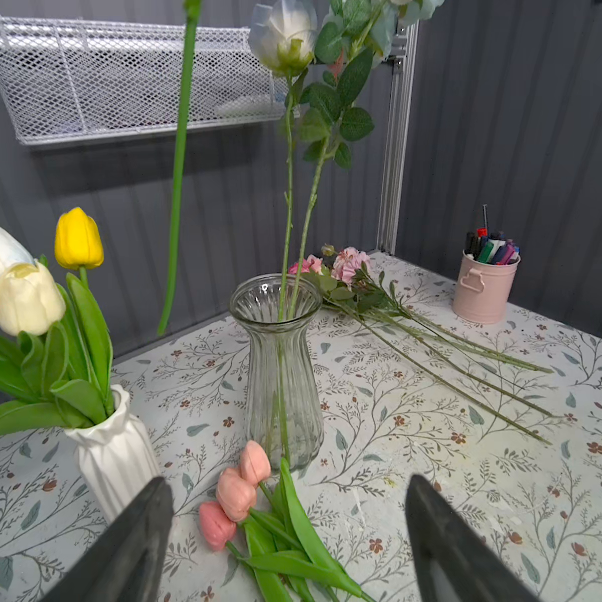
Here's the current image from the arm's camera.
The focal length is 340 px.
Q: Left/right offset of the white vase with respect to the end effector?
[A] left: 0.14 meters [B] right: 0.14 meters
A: [A]
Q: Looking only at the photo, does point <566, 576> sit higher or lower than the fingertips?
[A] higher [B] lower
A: [B]
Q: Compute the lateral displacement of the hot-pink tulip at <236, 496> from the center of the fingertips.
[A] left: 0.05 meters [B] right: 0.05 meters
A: [A]
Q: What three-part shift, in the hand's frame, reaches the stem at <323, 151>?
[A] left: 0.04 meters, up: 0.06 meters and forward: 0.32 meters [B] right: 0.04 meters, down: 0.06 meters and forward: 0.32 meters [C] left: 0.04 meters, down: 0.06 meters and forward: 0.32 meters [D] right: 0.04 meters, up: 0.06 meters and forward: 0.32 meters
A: [D]
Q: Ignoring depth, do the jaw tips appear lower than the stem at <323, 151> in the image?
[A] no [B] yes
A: [B]
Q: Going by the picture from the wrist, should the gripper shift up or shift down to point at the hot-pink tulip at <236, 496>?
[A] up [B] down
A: [B]
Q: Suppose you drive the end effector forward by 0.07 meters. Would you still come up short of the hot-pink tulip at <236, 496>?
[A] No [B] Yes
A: [B]
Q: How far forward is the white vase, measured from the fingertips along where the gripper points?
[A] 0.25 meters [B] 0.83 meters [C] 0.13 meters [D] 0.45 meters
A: [C]
